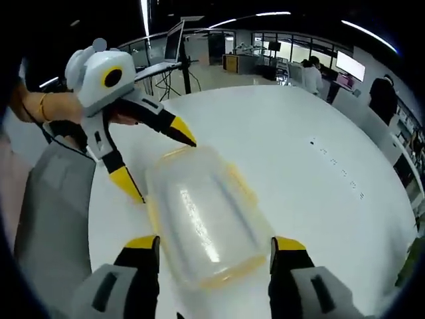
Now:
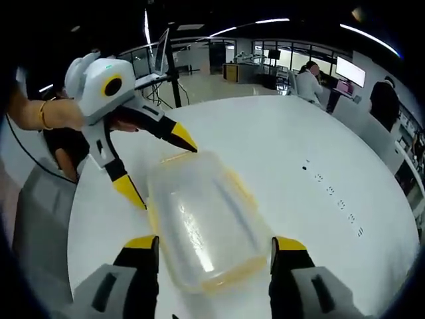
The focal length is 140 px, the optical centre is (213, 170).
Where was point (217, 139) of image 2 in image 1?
[237, 118]
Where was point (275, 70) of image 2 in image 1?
[275, 61]
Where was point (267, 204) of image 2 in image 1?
[287, 166]
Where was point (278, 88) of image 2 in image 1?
[278, 79]
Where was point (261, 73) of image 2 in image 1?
[261, 64]
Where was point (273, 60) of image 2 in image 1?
[273, 52]
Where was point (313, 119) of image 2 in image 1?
[315, 107]
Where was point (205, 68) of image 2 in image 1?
[204, 58]
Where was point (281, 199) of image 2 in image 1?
[297, 164]
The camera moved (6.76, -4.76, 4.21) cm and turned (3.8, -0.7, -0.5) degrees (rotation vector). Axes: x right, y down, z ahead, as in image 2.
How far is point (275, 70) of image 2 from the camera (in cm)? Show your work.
Same point in image 1: (275, 61)
Lens distortion: too large to triangulate
Depth by eye ≈ 352.2 cm
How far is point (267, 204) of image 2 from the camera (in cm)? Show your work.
Same point in image 1: (287, 166)
Lens distortion: too large to triangulate
Depth by eye ≈ 22.8 cm
